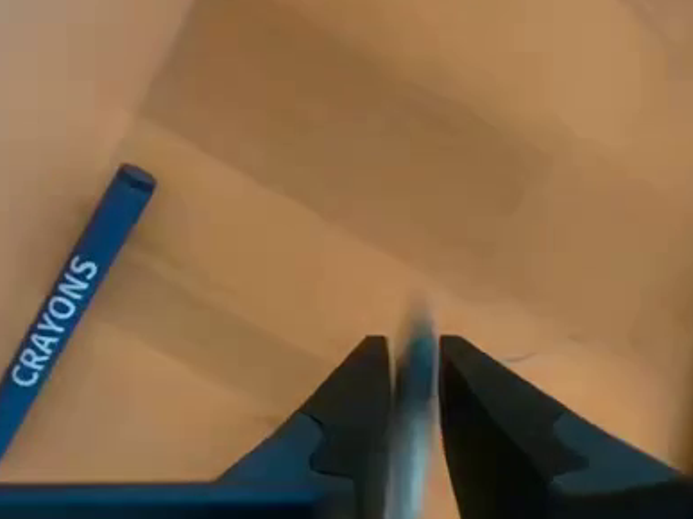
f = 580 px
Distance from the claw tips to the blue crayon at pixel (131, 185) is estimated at 66 mm.
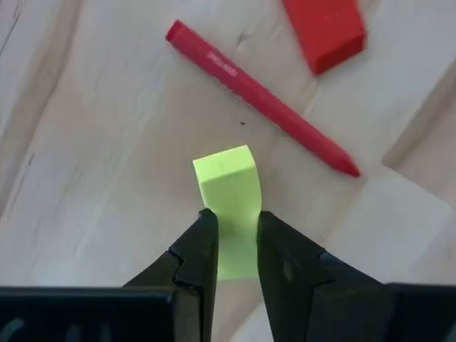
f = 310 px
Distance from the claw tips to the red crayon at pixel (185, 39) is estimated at 67 mm.
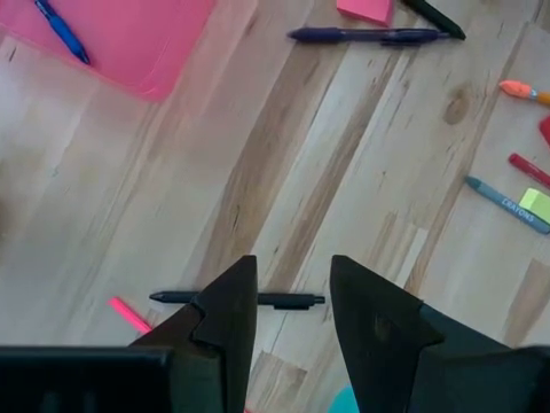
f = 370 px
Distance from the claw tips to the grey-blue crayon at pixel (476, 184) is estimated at 280 mm.
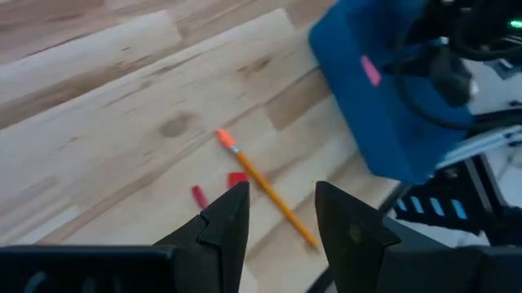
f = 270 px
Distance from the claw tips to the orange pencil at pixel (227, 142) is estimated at 185 mm.
